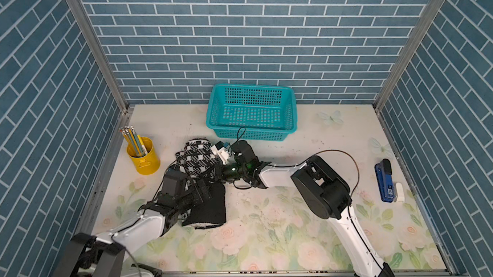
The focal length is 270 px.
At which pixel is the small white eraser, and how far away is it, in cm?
(399, 187), 93.7 cm
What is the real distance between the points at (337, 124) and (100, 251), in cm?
100.2
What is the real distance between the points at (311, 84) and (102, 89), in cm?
88.7
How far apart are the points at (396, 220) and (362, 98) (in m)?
0.57
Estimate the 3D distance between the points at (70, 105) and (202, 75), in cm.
49.6
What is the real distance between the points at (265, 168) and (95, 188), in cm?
67.0
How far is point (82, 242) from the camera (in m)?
0.45
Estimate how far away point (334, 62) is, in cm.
109.6
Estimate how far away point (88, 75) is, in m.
0.99
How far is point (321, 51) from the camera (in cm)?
105.6
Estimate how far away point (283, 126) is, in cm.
114.6
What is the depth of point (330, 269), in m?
0.80
